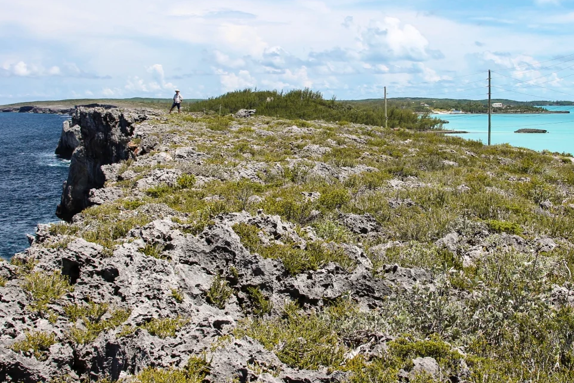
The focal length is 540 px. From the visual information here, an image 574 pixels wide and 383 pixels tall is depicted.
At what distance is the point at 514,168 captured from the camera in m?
22.4

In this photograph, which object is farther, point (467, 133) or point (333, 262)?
point (467, 133)

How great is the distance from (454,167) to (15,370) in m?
17.7

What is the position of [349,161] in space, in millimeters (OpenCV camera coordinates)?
(2547, -1176, 21138)

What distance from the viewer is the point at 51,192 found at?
51407 millimetres

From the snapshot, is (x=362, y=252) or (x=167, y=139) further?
(x=167, y=139)

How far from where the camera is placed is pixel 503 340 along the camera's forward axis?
747cm

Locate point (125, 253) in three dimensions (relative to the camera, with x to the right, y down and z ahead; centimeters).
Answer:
(-263, 99, 977)

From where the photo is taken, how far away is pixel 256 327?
318 inches

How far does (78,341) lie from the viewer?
7.88 m

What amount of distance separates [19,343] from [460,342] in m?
5.67

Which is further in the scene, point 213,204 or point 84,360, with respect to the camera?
point 213,204

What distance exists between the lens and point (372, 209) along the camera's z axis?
1467 centimetres

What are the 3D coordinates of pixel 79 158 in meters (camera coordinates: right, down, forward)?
(-14.83, -2.55, 42.46)

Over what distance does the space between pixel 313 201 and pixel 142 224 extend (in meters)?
4.99

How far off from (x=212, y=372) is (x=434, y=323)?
346 cm

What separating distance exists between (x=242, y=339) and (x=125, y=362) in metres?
1.34

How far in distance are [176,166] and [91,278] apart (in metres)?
9.81

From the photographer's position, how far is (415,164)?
72.3 feet

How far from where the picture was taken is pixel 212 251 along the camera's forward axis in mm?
10314

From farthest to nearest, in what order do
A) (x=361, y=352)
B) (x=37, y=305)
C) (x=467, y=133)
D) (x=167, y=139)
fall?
(x=467, y=133)
(x=167, y=139)
(x=37, y=305)
(x=361, y=352)

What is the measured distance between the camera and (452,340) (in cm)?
766

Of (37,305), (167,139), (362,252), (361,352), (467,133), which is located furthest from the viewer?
(467,133)
